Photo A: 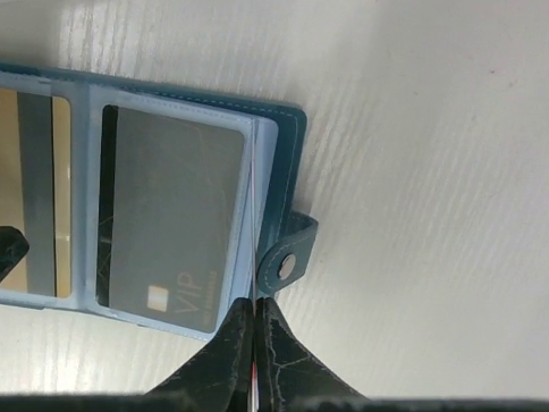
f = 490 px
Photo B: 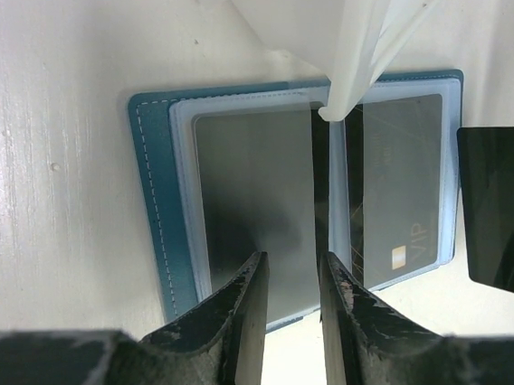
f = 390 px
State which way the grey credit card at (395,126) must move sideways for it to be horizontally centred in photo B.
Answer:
Left
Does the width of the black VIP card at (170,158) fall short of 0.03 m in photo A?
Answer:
Nope
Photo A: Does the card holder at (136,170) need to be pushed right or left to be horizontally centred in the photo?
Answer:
Right
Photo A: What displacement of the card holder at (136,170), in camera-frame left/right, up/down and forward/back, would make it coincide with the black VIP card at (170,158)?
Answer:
Right: 0.013 m, up: 0.004 m, back: 0.002 m
